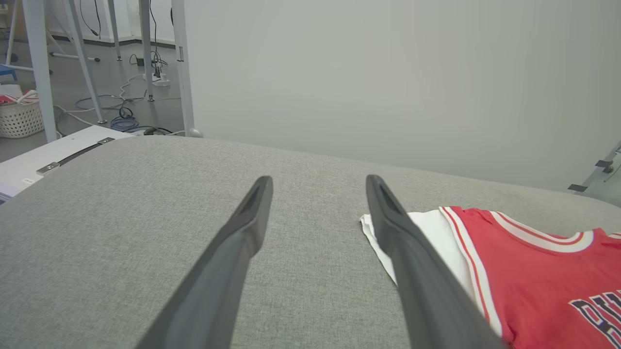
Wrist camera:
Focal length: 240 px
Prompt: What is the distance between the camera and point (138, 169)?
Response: 308 mm

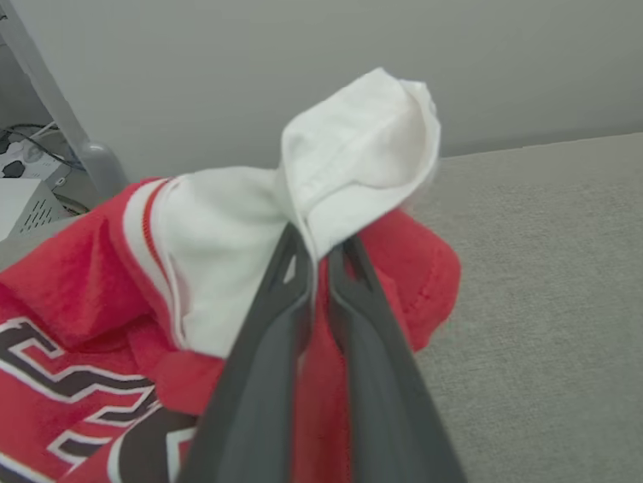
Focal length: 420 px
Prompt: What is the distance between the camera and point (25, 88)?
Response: 1035 mm

